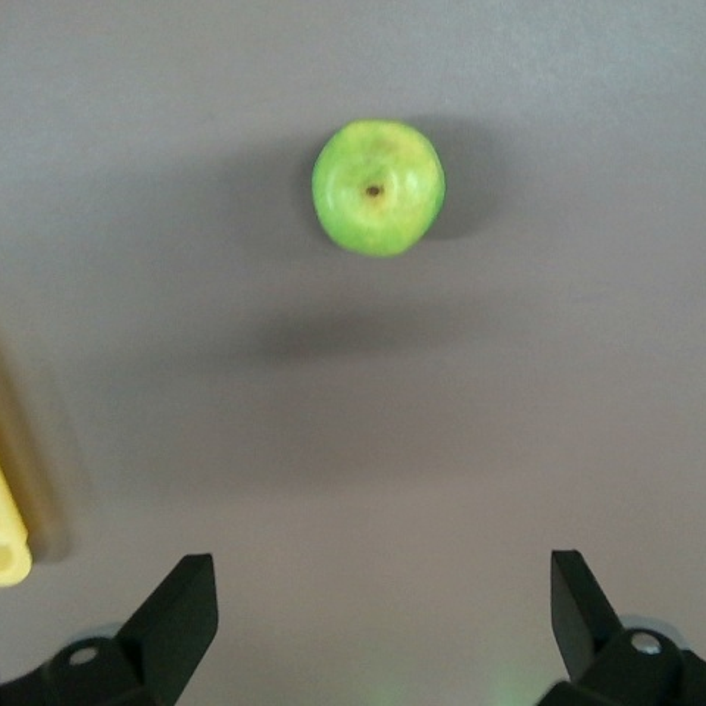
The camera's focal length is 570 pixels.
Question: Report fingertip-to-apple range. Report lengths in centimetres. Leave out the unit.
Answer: 22.3

